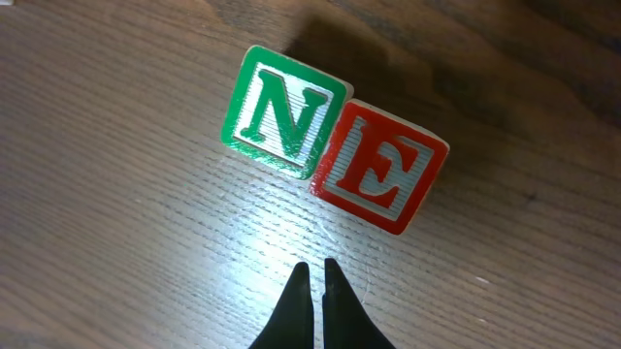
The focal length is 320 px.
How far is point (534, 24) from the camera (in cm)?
9.6
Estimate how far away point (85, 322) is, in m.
0.164
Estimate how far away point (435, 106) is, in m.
0.107
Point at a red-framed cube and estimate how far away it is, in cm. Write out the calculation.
Position in the image: (380, 164)
Edges: (329, 142), (427, 190)
Span in pixels = sqrt((427 - 329)^2 + (190 - 142)^2) = 109 px
True span ≈ 2.9 cm
Distance = focal length * true span / span in pixels = 320 * 2.9 / 109 = 8.5 cm
